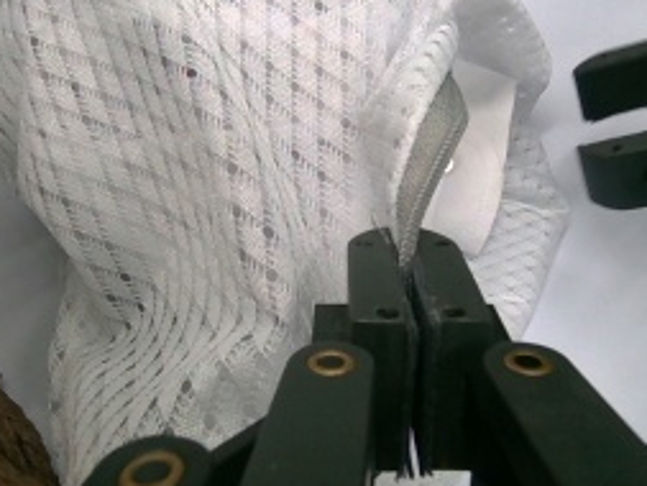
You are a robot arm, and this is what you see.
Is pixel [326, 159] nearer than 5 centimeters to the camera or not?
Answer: nope
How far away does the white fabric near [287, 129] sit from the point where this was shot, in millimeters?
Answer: 120
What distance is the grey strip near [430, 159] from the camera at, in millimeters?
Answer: 116
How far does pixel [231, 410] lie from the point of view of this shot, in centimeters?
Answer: 11.6
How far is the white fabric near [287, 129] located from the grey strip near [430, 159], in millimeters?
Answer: 31
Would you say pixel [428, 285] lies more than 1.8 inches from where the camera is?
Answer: yep
